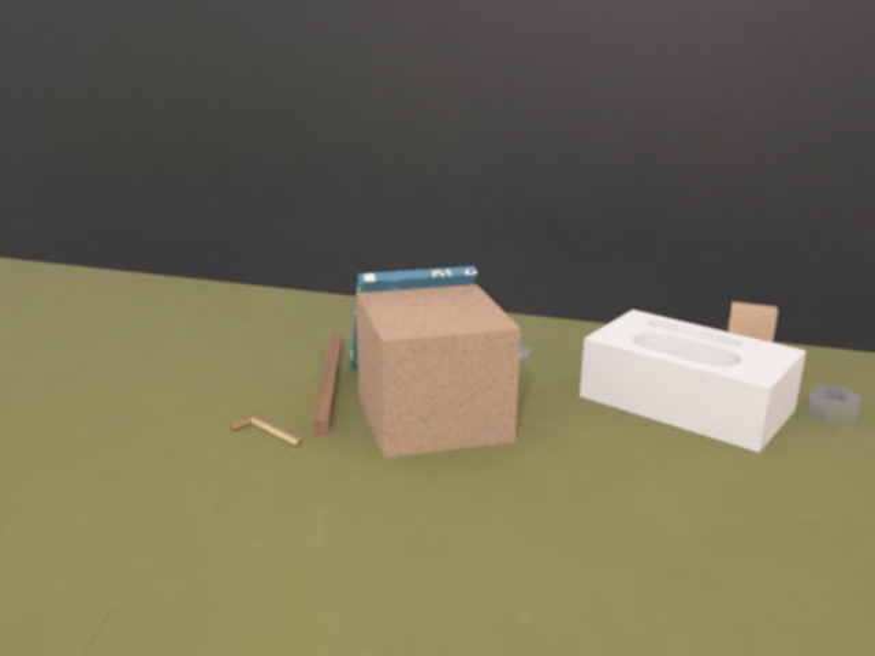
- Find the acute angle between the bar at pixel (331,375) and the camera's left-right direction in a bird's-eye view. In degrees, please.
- approx. 87 degrees
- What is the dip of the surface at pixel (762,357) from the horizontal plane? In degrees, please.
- approx. 0 degrees
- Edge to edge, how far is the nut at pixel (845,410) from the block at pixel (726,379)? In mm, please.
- approx. 9 mm
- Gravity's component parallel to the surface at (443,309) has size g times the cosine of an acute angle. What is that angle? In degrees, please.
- approx. 90 degrees
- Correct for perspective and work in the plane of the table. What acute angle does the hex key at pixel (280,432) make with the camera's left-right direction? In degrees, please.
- approx. 41 degrees
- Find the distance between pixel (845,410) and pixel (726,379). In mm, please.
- approx. 112 mm
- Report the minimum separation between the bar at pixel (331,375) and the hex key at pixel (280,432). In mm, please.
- approx. 14 mm
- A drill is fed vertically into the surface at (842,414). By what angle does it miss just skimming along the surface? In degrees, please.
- approx. 0 degrees
